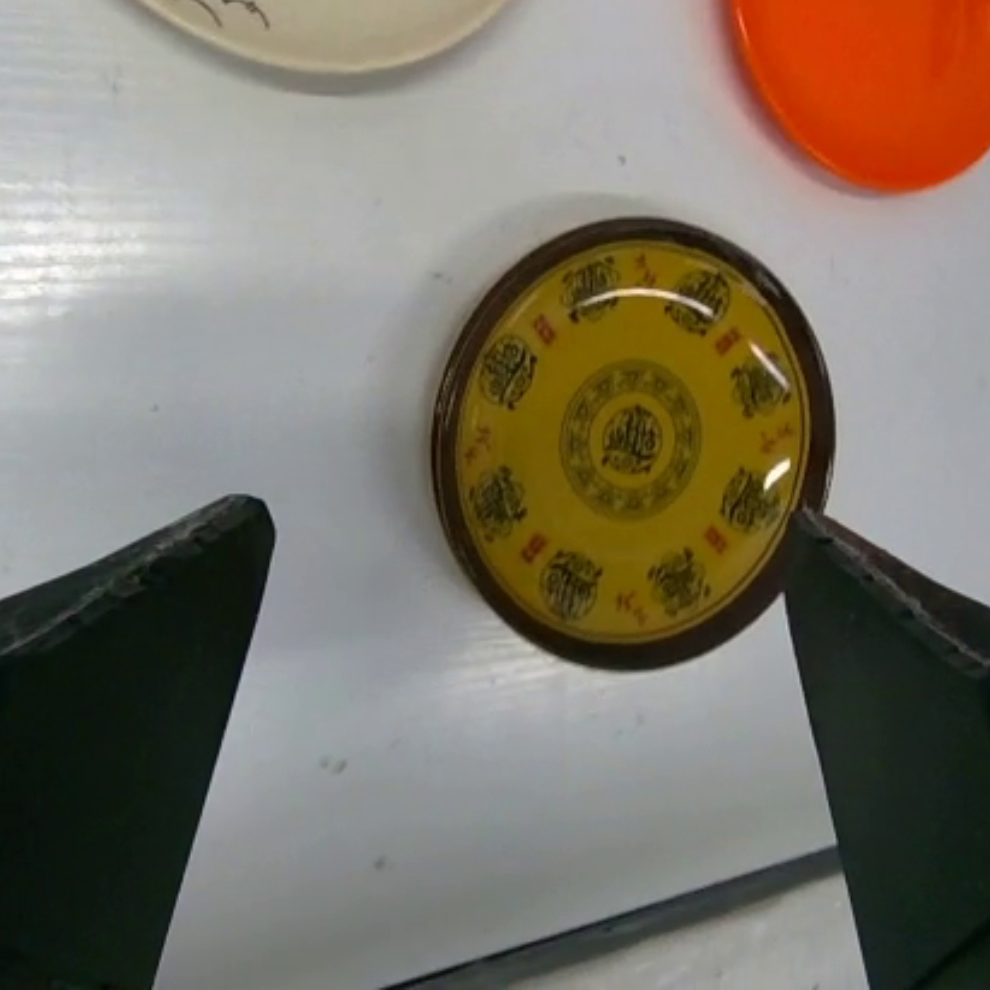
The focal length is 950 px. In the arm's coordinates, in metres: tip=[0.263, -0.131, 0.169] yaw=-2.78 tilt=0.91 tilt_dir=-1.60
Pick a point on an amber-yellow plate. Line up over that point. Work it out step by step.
Amber-yellow plate: pixel (632, 434)
Where the gripper would land: (318, 444)
Gap right in the image ≈ 0.105 m
Gap up in the image ≈ 0.001 m
Image right, in the arm's axes = (cos(yaw), sin(yaw)) = (cos(-2.78), sin(-2.78)) = (-0.935, -0.354)
Image up, in the arm's axes = (-sin(yaw), cos(yaw)) = (0.354, -0.935)
Move = gap right × image right + gap up × image up = 0.105 × (-0.935, -0.354) + 0.001 × (0.354, -0.935) = (-0.098, -0.038) m
New position = tip + move = (0.263, -0.131) + (-0.098, -0.038) = (0.165, -0.169) m
Length of the move = √((-0.098)² + (-0.038)²) = 0.105 m
Lined up already (within 0.02 m)? 0.105 ≥ 0.02, so no
